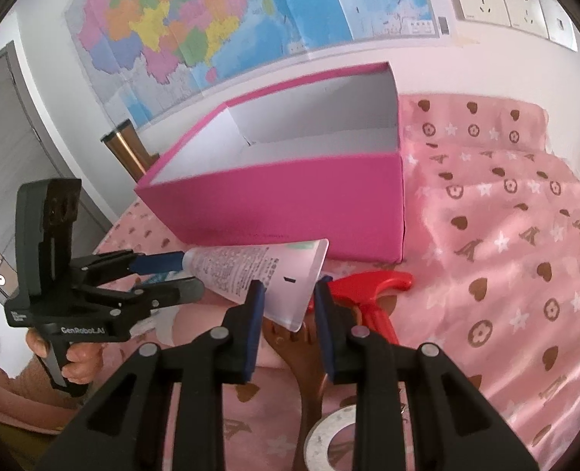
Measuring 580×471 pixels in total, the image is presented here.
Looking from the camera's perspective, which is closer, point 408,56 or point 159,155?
point 408,56

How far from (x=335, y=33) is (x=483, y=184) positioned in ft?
0.946

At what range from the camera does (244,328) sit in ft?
0.278

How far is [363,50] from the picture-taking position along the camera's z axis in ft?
0.847

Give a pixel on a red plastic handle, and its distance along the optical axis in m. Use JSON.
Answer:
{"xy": [373, 294], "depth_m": 0.155}

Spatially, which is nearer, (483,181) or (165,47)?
(483,181)

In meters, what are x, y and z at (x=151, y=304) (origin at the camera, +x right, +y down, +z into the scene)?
(-0.092, 0.047, 0.133)

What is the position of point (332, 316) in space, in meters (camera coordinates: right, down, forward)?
(0.018, 0.033, 0.092)

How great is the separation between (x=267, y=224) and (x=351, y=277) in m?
0.082

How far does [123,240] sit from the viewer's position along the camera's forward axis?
396 mm

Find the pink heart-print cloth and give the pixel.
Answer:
(526, 294)

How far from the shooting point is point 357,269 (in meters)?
0.194

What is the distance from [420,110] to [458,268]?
0.815ft

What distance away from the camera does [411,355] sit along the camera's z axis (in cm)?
6.9

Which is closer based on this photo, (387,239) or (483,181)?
(387,239)

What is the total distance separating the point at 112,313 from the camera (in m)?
0.103

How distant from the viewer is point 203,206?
8.39 inches

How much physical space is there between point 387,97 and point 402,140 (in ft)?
0.729

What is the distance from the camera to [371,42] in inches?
9.57
